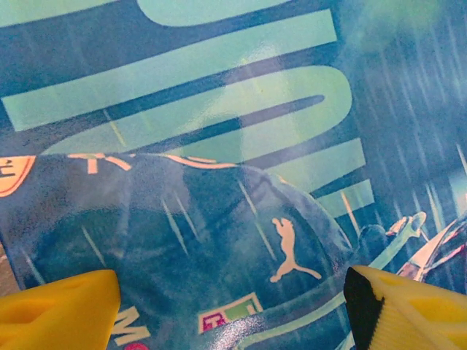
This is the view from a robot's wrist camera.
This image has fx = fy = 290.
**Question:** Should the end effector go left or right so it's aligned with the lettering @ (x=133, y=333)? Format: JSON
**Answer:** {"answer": "left"}

